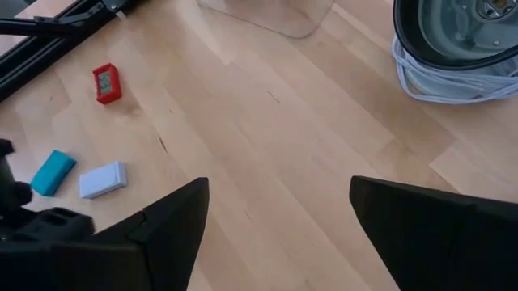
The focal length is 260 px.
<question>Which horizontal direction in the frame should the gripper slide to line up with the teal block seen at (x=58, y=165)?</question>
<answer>left</answer>
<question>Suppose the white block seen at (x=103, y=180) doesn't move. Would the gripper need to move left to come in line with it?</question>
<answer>yes</answer>
